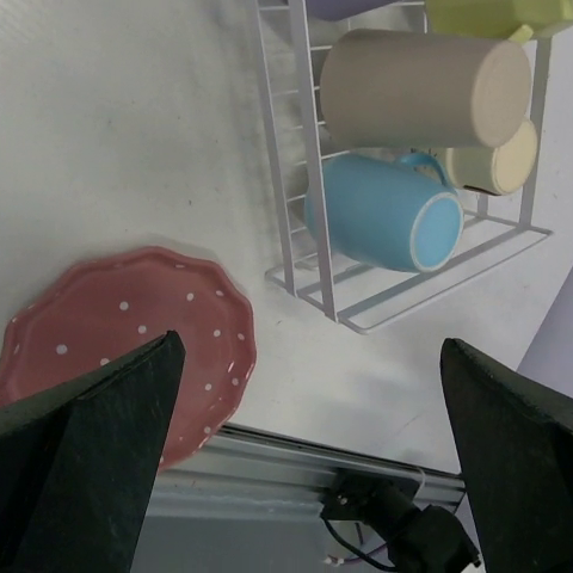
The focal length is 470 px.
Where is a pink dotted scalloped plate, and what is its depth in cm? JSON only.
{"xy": [114, 303], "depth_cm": 34.0}
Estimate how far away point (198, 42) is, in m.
0.326
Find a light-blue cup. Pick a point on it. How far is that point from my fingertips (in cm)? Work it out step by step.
Where the fingertips would meet: at (310, 345), depth ~ 14.9 cm
Light-blue cup: at (395, 220), depth ~ 31.4 cm
Ahead = object depth - fingertip depth = 31.4 - 14.9 = 16.5 cm
Right of the fingertips ~ 5.1 cm
Down from the fingertips ~ -6.4 cm
Straight-line distance = sqrt(ahead**2 + right**2 + down**2) = sqrt(16.5**2 + 5.1**2 + (-6.4)**2) = 18.4 cm
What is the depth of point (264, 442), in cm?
49.8
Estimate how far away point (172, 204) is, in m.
0.353
